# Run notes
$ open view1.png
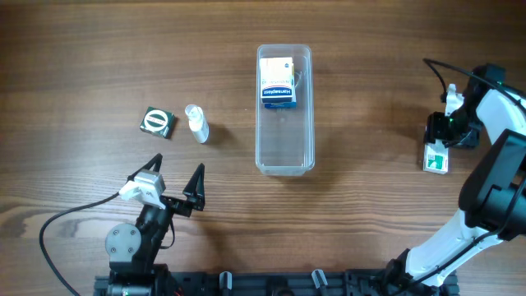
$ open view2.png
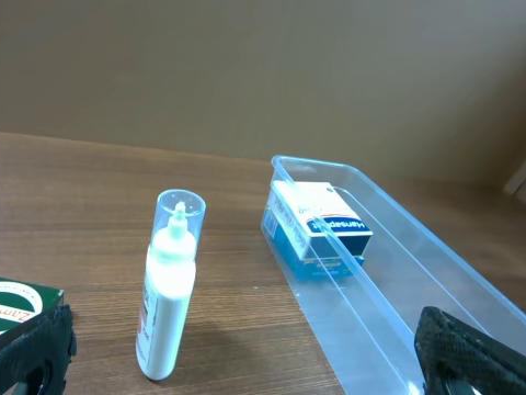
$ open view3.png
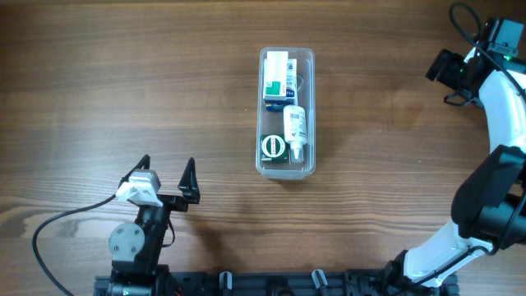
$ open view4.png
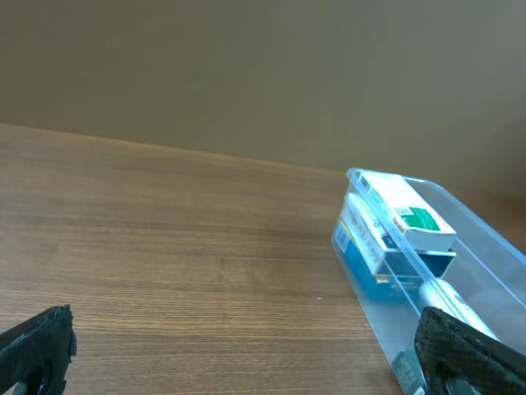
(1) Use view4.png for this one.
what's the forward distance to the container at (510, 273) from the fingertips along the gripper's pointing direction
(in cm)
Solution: Approximately 19.9 centimeters
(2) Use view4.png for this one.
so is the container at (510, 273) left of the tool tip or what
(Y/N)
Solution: N
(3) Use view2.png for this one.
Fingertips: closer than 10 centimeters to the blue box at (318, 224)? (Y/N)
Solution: N
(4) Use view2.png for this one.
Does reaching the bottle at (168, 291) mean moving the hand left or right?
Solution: Left
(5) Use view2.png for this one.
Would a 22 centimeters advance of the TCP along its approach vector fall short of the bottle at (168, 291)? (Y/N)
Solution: N
